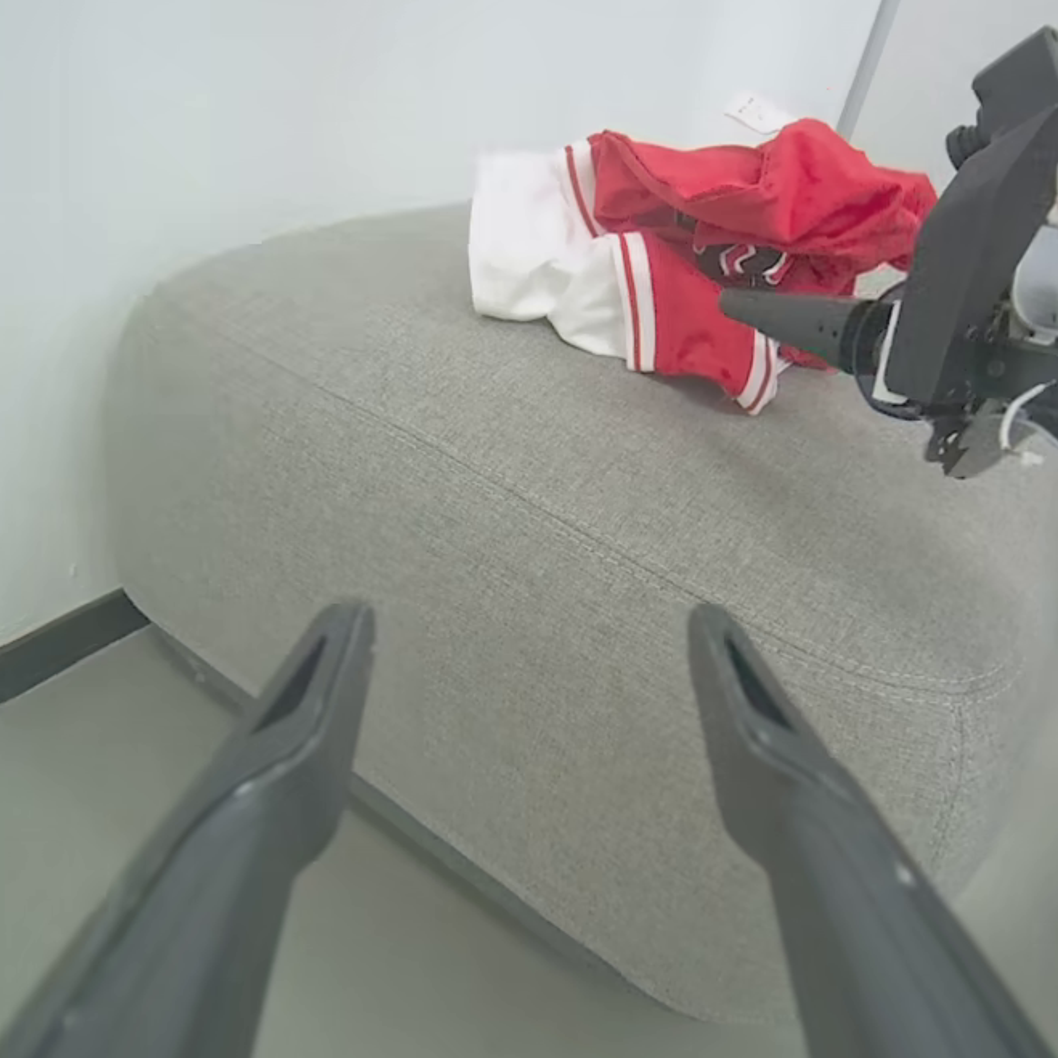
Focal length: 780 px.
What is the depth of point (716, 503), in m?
0.361
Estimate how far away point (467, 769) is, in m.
0.417
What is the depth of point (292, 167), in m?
0.570
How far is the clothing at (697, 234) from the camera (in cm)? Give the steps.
Physical span: about 20.1 cm
Edges: (487, 157), (850, 291)
Apparent span = sqrt((850 - 487)^2 + (291 - 157)^2) = 387 px
Distance from the camera = focal length * physical span / apparent span = 780 * 20.1 / 387 = 40.5 cm
